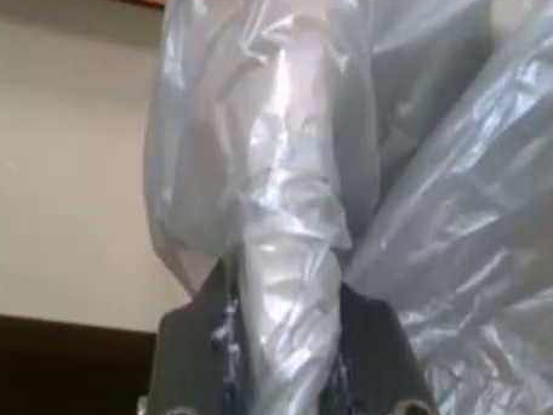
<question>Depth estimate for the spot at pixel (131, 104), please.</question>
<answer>13.0 in</answer>
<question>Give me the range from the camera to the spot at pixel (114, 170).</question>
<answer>13.3 in</answer>
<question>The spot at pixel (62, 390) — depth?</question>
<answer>24.6 in</answer>
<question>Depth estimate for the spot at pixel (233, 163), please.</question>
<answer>5.1 in</answer>
